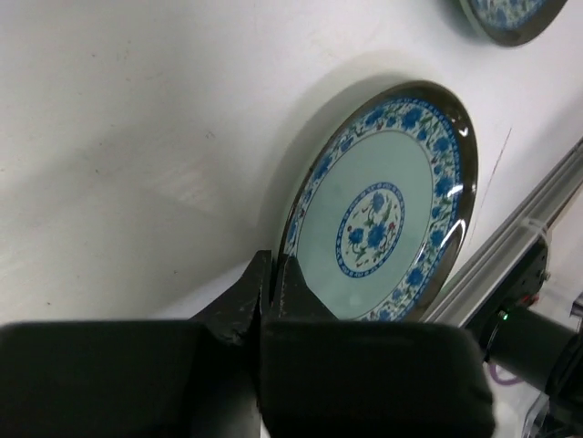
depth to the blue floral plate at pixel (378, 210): 187mm
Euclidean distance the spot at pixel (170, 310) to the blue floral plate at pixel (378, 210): 112mm
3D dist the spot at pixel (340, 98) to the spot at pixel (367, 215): 61mm
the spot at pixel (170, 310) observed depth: 139mm
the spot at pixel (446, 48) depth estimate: 187mm
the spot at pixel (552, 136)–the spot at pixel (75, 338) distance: 383mm
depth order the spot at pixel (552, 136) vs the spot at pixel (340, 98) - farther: the spot at pixel (552, 136)
